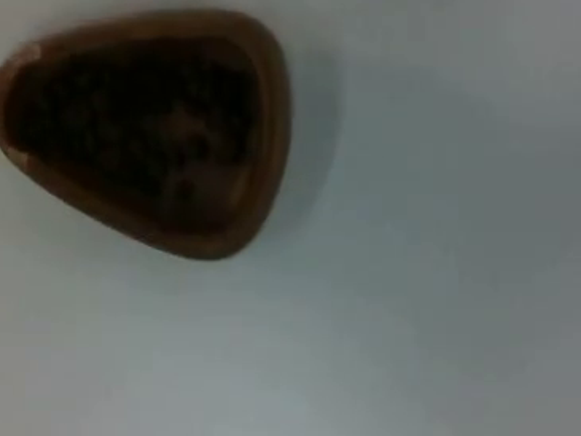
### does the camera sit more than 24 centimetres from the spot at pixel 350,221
Yes

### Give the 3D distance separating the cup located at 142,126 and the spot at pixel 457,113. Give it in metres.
0.102 metres

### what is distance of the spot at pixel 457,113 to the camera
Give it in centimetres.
31.9 centimetres

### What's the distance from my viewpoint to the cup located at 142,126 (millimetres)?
317 millimetres

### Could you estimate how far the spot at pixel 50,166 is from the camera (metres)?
0.304 metres

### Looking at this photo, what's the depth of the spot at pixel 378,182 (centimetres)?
31.9 centimetres

